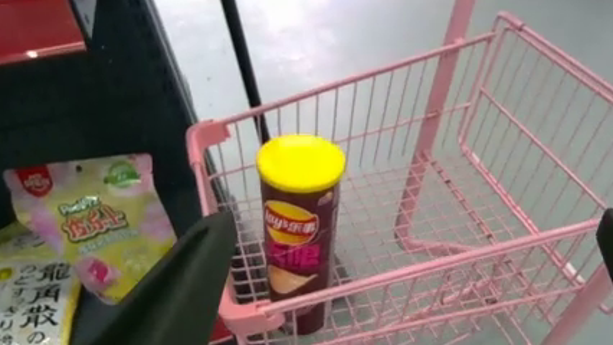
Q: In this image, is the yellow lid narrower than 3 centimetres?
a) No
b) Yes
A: a
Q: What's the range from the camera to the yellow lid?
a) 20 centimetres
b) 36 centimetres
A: b
